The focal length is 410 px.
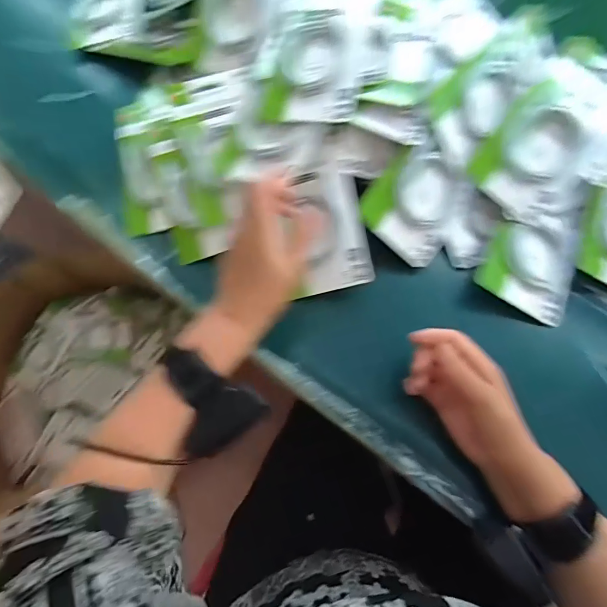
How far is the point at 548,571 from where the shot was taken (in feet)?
1.087

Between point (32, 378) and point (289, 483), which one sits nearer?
point (289, 483)

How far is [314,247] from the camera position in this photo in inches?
17.65

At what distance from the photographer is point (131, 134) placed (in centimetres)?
49.8

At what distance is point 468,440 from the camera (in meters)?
0.370

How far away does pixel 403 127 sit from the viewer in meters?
0.438

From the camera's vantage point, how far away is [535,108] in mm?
434

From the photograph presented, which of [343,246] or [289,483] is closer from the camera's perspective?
[343,246]

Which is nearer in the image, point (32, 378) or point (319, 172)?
point (319, 172)

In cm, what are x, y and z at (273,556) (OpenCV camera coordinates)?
(-3.9, 33.4, 54.0)

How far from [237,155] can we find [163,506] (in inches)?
13.63

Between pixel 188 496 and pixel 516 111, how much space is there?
0.802 metres

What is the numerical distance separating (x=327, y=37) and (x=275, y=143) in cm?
12.4

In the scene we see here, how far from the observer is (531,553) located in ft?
1.093

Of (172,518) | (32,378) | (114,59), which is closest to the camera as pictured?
(172,518)

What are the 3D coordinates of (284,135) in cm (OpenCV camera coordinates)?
(-2.1, -17.9, 43.5)

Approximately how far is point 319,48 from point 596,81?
1.017 ft

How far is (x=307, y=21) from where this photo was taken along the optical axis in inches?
17.63

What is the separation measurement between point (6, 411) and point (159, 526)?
0.825 m

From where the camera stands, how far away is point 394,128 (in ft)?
1.431

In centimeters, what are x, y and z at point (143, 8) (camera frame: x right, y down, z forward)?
(-23.7, -43.6, 60.4)

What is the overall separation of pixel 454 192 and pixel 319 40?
220 mm

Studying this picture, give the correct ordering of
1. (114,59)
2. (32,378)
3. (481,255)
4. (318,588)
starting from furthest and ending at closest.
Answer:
1. (32,378)
2. (114,59)
3. (481,255)
4. (318,588)
